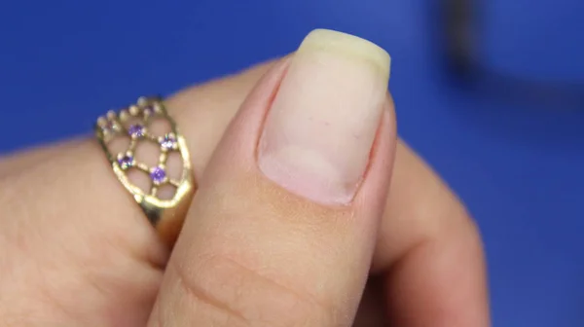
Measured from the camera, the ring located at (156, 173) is 12.5 centimeters away.
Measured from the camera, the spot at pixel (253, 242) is 10.8 centimeters away.
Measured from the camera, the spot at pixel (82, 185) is 12.8 centimeters away.
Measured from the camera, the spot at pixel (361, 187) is 11.2 centimeters away.
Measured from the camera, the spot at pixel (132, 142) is 12.7 centimeters away.
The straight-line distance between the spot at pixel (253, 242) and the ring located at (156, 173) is 2.2 centimeters.
